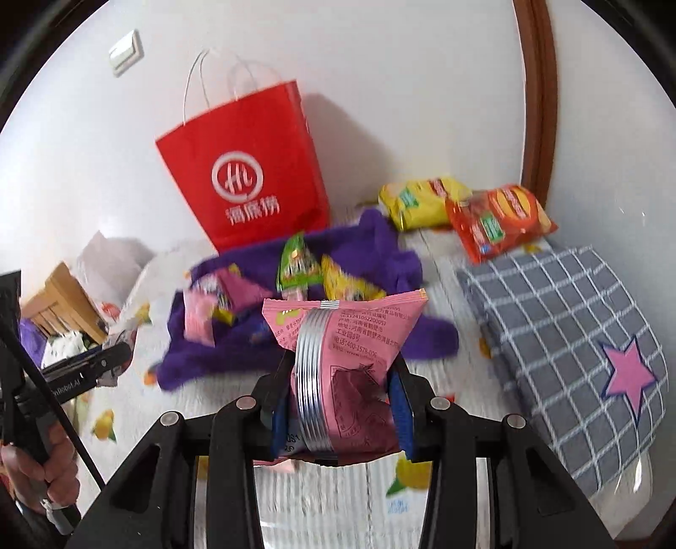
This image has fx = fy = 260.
(1) Depth of the spot at (318, 98) from the viewer in millimetres? Just the number.
Solution: 366
(2) Compute the depth of the spot at (405, 468) in camera coordinates. Use millimetres. Just the number.
Solution: 192
(3) Let me know the depth of the spot at (526, 369). Use millimetres. Just the number.
Solution: 198
(4) Say which is nearer to the lens: the spot at (378, 187) or the spot at (140, 414).
Solution: spot at (140, 414)
(5) camera to the spot at (446, 128) distance pls
Use millimetres. Just the number.
Solution: 407
(6) In this picture, how far from the camera is the spot at (366, 327) in millimetres? Just the number.
Solution: 97
(7) How far is the spot at (378, 187) located from the spot at (405, 468) in millimetres? Just the number.
Solution: 483
